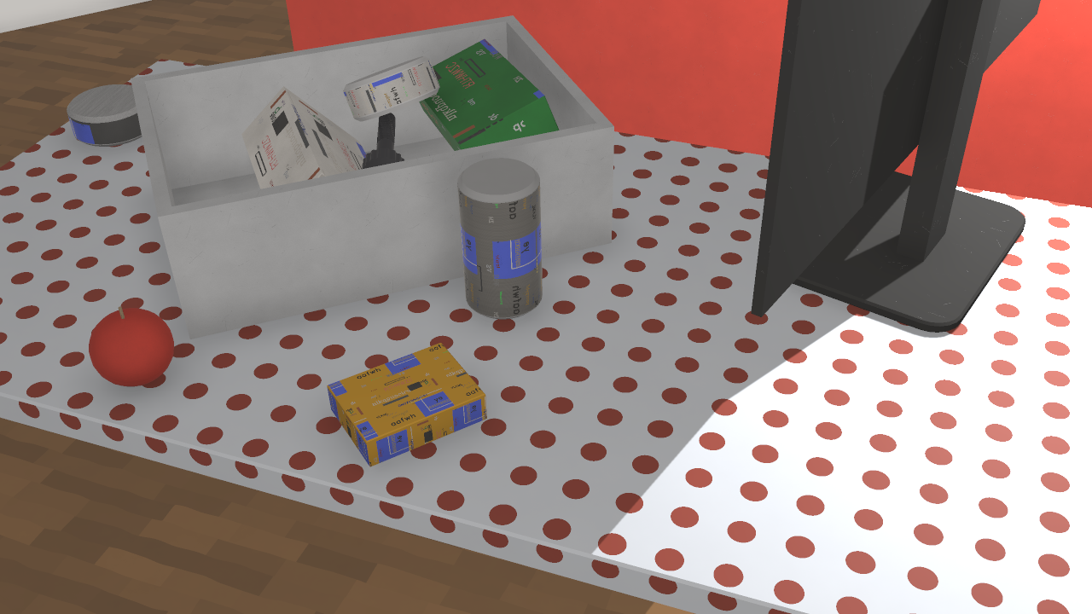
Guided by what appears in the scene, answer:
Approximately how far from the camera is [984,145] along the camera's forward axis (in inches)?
54.59

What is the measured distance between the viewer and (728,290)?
3.204 feet

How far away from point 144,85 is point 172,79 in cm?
2.8

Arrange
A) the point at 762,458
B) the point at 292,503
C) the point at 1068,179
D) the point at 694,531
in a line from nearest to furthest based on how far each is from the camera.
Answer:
the point at 694,531
the point at 762,458
the point at 1068,179
the point at 292,503

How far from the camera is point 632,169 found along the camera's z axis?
1144 millimetres

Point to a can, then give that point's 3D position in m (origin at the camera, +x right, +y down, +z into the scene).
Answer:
(501, 237), at (-0.036, -0.055, 0.894)

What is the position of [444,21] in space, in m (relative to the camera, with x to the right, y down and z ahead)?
(-0.141, -0.393, 1.554)

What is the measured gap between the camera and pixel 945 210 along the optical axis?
99.1cm

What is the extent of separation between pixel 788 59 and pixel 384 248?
0.421 meters

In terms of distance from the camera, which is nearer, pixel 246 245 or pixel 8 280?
pixel 246 245

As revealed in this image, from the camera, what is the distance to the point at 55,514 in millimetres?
1738

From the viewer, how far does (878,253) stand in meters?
1.000

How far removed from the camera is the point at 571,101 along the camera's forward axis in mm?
1019

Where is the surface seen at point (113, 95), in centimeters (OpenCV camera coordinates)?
(-46.6, -22.8, 121.6)

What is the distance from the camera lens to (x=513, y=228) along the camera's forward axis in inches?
35.08

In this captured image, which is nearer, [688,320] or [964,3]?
[964,3]

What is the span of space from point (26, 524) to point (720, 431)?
1.304 metres

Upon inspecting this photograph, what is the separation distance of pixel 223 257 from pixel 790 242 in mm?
447
